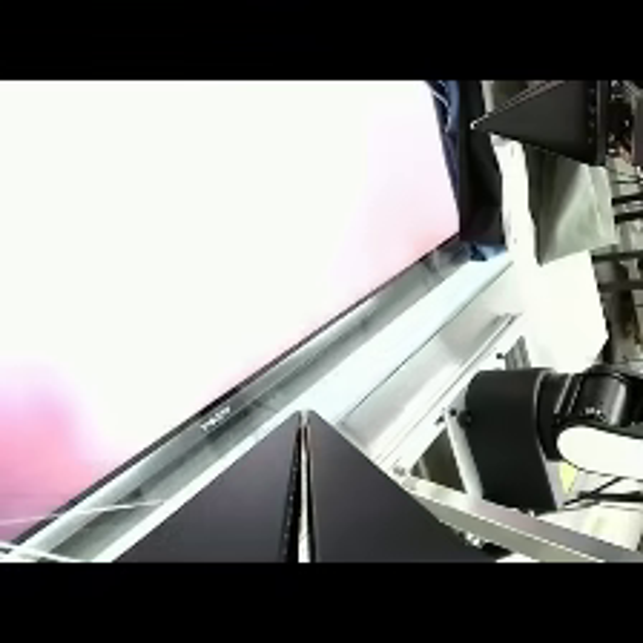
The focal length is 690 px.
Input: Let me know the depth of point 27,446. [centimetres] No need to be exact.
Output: About 35 cm from the camera.
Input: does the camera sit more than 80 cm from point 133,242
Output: no
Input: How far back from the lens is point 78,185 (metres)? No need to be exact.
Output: Depth: 0.38 m.
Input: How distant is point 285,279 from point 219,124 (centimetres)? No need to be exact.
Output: It comes to 12 cm.
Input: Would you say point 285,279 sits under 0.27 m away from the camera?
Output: no
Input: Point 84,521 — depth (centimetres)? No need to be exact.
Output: Looks like 37 cm.
